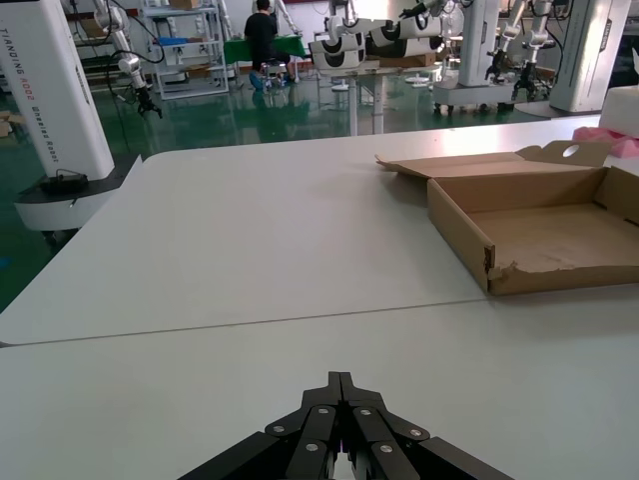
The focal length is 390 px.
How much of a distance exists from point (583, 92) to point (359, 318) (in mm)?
3270

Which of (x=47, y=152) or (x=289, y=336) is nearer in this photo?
(x=289, y=336)

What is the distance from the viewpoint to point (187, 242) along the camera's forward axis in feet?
1.68

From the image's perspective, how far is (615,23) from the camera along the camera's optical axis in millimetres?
2612

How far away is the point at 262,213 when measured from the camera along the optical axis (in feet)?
1.88

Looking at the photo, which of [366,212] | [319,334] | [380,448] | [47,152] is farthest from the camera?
[47,152]

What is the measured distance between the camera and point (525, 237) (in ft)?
1.52

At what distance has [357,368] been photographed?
0.31 m

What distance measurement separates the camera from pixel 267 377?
313 millimetres

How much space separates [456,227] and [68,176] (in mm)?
2080

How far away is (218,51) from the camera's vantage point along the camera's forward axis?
15.864 feet

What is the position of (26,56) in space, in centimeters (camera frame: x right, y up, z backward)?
(-124.7, 77.9, -166.5)

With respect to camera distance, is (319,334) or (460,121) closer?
(319,334)

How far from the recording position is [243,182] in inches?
26.78

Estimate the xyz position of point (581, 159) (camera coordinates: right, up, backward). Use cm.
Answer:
(38.8, 11.5, -56.8)

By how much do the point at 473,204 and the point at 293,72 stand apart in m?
5.06

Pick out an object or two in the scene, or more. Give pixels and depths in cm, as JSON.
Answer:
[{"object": "empty box", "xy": [559, 226], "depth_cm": 48.4}]

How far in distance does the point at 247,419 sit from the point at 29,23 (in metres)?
2.03
